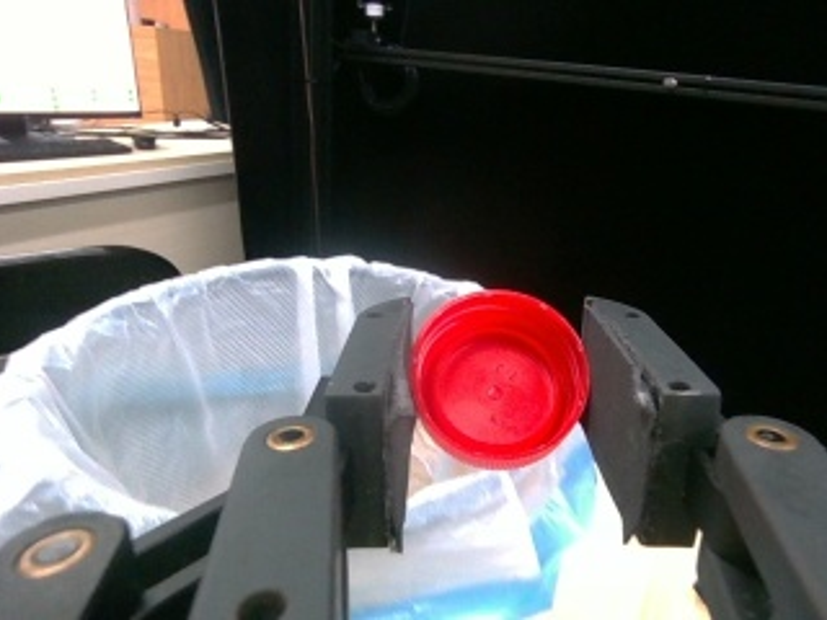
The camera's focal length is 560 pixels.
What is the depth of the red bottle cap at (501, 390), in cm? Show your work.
True size ≈ 3.0 cm
Edge pixels: (501, 290), (501, 468)
Size in pixels = 468 − 290 = 178 px
Depth = focal length × true size / size in pixels = 560 × 3.0 / 178 = 9.4 cm
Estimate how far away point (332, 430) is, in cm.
7.0
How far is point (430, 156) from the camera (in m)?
1.469
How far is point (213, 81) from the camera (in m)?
2.061
